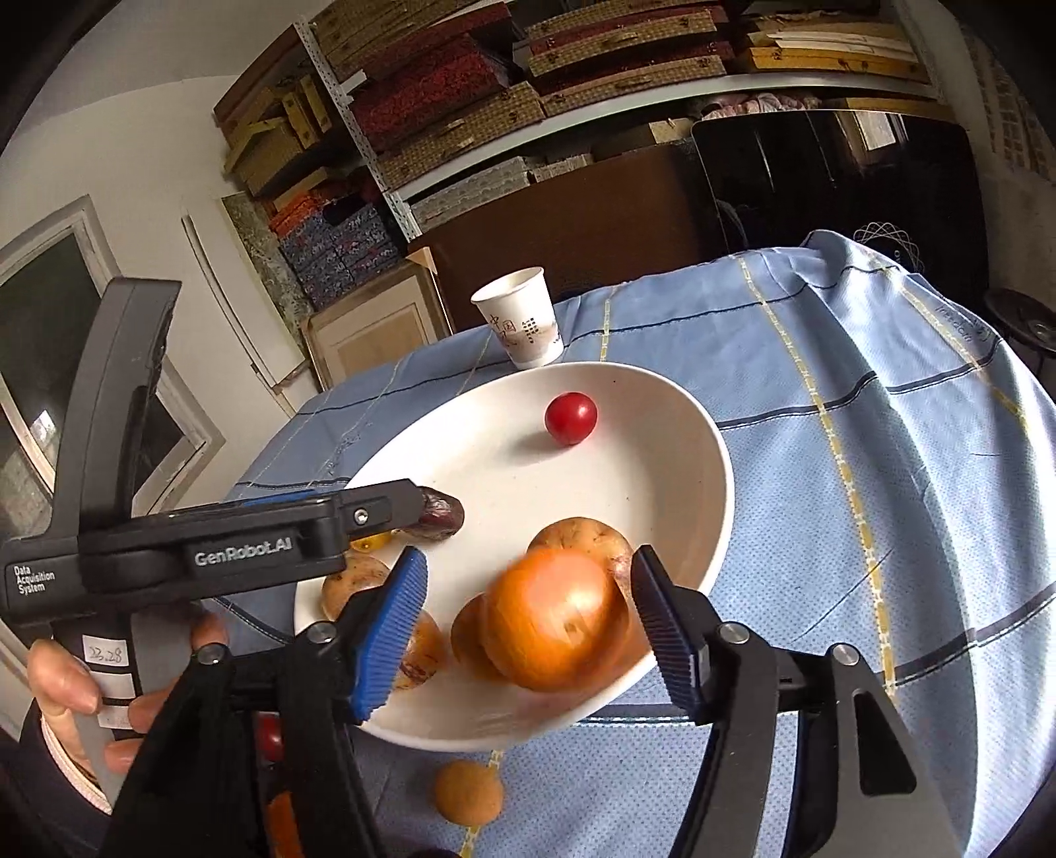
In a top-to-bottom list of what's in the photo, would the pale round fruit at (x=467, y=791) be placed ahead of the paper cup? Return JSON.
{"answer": "no"}
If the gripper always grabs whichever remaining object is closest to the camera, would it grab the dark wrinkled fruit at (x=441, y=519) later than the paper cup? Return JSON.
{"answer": "no"}
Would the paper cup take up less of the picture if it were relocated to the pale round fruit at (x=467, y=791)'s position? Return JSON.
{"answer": "no"}
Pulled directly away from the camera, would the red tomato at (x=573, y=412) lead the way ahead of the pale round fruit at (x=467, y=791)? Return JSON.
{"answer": "yes"}
